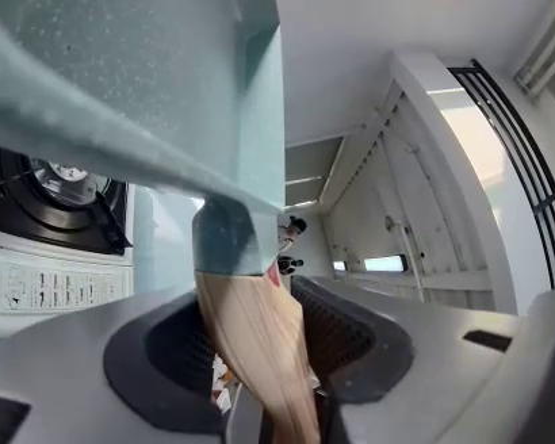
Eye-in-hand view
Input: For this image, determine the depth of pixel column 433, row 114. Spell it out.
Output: One hundred nineteen centimetres
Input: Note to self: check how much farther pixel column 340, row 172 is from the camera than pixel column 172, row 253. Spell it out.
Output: Three hundred sixteen centimetres
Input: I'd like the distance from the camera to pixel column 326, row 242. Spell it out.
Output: Four hundred sixty-six centimetres
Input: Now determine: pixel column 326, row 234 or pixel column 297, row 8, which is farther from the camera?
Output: Pixel column 326, row 234
